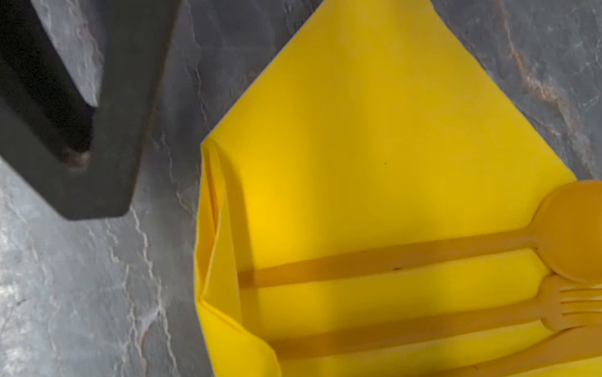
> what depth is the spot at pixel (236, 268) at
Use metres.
0.145
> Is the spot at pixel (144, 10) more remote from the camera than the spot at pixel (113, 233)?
No.
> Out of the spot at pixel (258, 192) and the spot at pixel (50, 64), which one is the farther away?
spot at pixel (258, 192)
